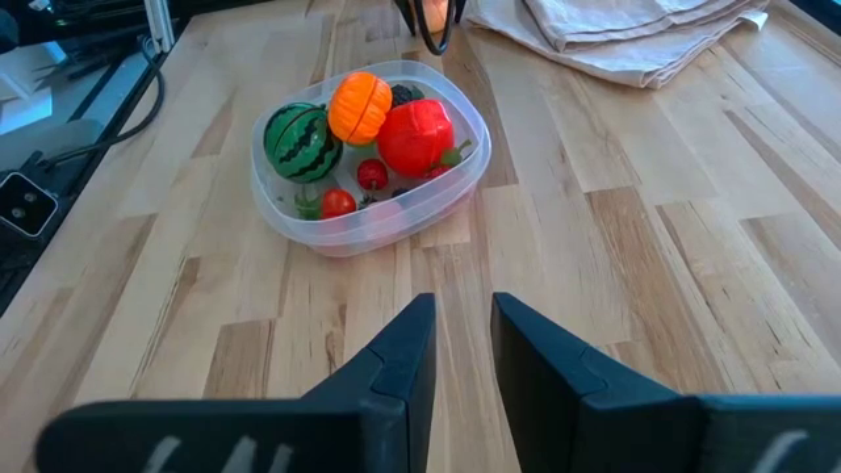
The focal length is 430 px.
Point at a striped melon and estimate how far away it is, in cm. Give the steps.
Position in the image: (302, 141)
Opposite edges: (285, 107), (317, 179)
Size in pixels = √((317 − 285)² + (179 − 107)²) = 79 px
Physical size ≈ 5.7 cm
Depth = focal length × physical size ÷ size in pixels = 430 × 5.7 ÷ 79 = 31.0 cm
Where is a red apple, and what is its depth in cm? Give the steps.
Position in the image: (418, 137)
Opposite edges: (383, 161), (446, 113)
Size in pixels = √((446 − 383)² + (161 − 113)²) = 79 px
Physical size ≈ 5.6 cm
Depth = focal length × physical size ÷ size in pixels = 430 × 5.6 ÷ 79 = 30.5 cm
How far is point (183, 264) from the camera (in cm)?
31.7
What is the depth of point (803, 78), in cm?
35.5
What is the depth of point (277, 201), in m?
0.324
